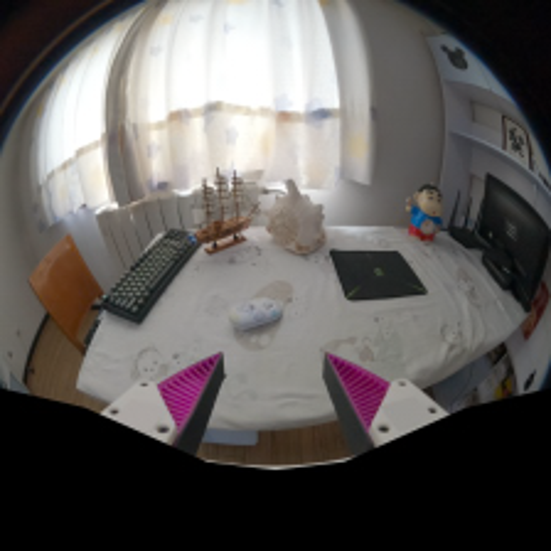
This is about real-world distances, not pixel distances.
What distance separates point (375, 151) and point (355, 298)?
2.126 feet

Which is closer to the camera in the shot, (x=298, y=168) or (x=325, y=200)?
(x=298, y=168)

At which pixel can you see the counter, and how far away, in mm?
[370,325], 399 mm

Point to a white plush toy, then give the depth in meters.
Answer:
[298, 220], 0.575 meters

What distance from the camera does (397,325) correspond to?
39.5 cm

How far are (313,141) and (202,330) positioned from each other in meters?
0.712

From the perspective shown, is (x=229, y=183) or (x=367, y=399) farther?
(x=229, y=183)

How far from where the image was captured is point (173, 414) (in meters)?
0.072

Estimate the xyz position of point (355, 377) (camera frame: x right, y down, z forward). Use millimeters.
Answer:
(48, 62, 112)

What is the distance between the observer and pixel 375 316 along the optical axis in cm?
42.0

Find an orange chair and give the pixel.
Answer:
[67,289]

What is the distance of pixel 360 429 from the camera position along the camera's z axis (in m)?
0.069

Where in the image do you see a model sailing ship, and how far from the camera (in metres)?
(225, 210), 0.569 metres

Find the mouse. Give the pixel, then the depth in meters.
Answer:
(257,311), 0.403 meters

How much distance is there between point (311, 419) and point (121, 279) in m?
0.508

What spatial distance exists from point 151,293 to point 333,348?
39.9 centimetres

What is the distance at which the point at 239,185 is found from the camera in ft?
1.804

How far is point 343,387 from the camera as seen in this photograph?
0.104 m

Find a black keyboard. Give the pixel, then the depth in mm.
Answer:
(151, 271), 472 mm

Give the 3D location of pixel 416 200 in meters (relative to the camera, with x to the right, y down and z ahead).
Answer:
(0.528, -0.277, 0.641)

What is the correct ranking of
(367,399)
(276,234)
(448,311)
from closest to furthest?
(367,399) → (448,311) → (276,234)

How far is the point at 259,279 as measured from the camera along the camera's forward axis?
517 mm

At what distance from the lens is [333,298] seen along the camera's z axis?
462 millimetres
